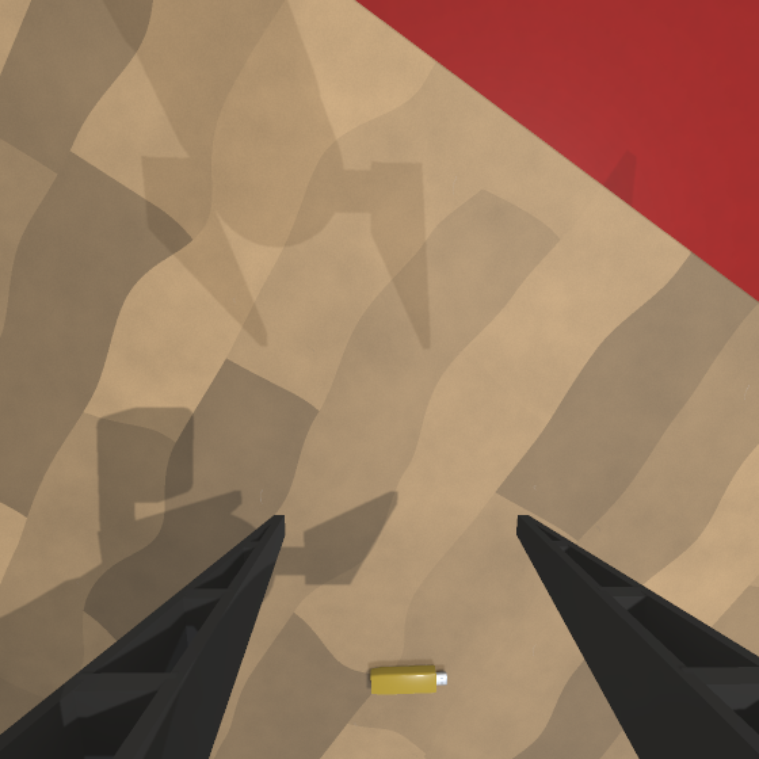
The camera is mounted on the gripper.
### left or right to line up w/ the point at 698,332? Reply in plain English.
I'm going with right.

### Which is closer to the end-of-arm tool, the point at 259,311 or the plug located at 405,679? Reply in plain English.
The point at 259,311, it's closer.

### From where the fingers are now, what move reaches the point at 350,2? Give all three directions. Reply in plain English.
It's 0.8in left, 8.4in up and 2.9in forward.

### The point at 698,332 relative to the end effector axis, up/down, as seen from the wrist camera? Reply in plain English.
Moving 2.5in up aligns it.

